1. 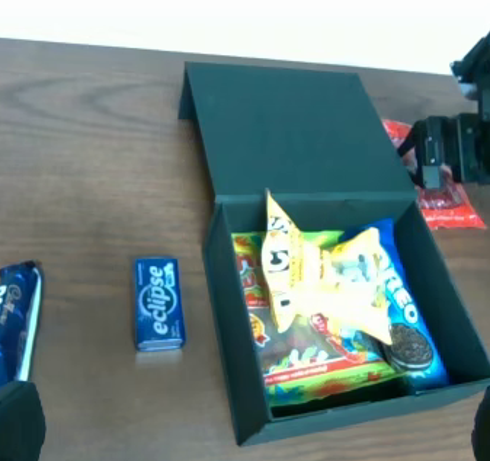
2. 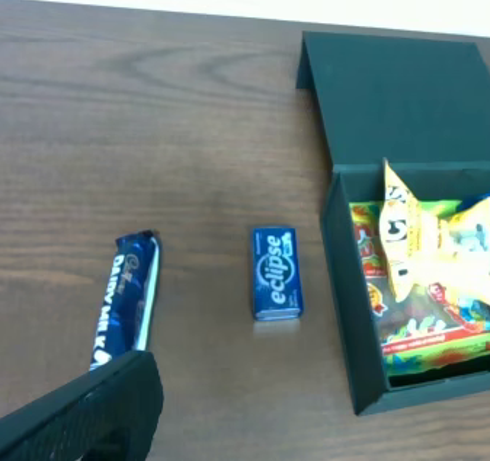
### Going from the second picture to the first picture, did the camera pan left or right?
right

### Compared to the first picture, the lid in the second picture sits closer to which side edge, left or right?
right

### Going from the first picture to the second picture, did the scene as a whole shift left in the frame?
no

